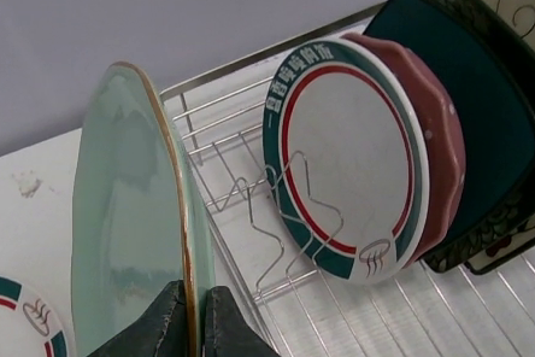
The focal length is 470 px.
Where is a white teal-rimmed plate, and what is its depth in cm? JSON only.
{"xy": [339, 117], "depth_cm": 37.8}
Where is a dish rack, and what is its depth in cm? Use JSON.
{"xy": [527, 325], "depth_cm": 44.2}
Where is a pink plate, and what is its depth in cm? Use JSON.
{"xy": [430, 99], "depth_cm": 31.3}
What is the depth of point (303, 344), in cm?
44.9
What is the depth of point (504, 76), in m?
0.311
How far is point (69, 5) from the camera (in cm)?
41.9
